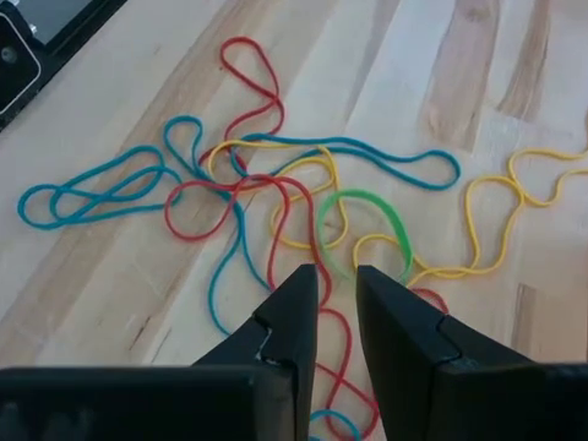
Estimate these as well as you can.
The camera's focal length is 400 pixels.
less depth (the spot at column 380, row 44 vs the spot at column 137, row 238) ... The spot at column 137, row 238.
closest between the spot at column 47, row 153 and the spot at column 463, row 33 ... The spot at column 47, row 153.
Euclidean distance the spot at column 380, row 44 to the spot at column 333, row 311 ... 21 cm.
the spot at column 561, row 191 camera depth ... 26 cm.
viewer distance to the spot at column 206, row 295 ... 21 cm.
range to the spot at column 333, row 311 ... 21 cm.
the spot at column 206, row 295 → the spot at column 561, row 191 length ... 24 cm.
